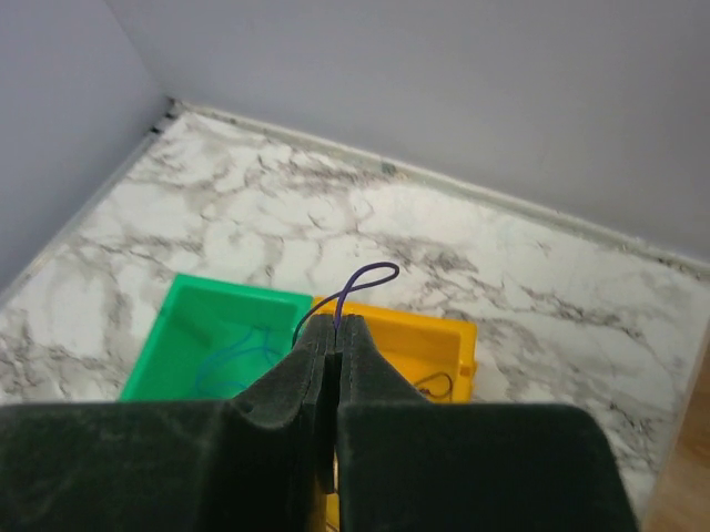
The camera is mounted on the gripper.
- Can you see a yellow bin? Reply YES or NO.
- YES
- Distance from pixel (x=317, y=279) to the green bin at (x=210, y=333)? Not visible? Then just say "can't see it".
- 4.4 inches
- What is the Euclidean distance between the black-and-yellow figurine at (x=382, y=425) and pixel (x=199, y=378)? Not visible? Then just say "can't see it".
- can't see it
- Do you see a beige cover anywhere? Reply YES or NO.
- NO
